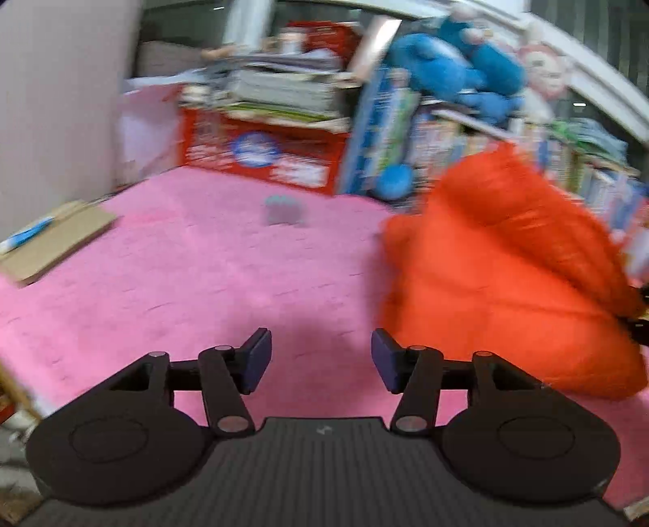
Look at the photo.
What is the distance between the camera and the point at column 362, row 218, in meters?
Roughly 0.524 meters.
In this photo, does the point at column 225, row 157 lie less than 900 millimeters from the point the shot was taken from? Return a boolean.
True
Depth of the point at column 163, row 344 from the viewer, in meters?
Roughly 0.209 meters.
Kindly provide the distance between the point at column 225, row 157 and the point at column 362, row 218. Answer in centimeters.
Roughly 31.7 centimeters.
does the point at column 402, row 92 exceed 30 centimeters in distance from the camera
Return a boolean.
True
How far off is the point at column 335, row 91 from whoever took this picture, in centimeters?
Roughly 48.3 centimeters.
